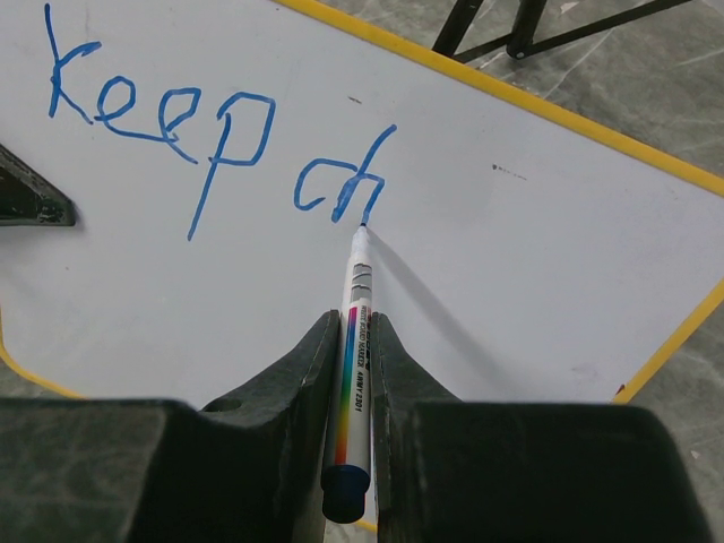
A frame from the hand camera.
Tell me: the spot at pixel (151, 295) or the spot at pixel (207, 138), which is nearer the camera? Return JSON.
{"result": "spot at pixel (207, 138)"}
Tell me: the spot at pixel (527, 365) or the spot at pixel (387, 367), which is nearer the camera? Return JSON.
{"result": "spot at pixel (387, 367)"}
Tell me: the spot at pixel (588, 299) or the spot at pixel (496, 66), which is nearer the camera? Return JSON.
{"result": "spot at pixel (588, 299)"}
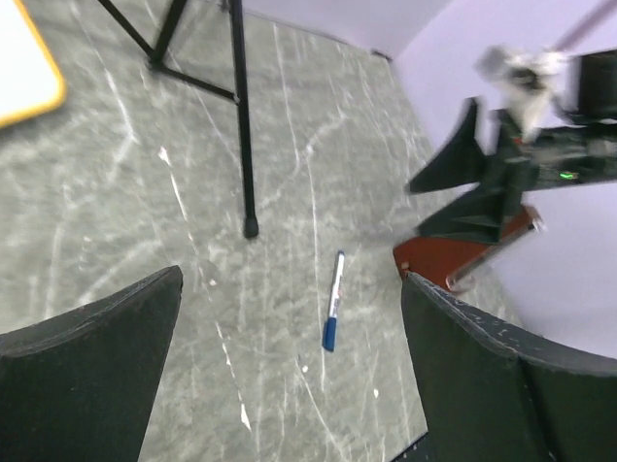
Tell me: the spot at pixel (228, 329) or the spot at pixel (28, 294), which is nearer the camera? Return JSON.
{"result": "spot at pixel (28, 294)"}
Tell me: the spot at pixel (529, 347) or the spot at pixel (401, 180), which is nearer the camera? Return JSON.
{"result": "spot at pixel (529, 347)"}
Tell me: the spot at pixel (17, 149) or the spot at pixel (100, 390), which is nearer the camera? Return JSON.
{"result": "spot at pixel (100, 390)"}
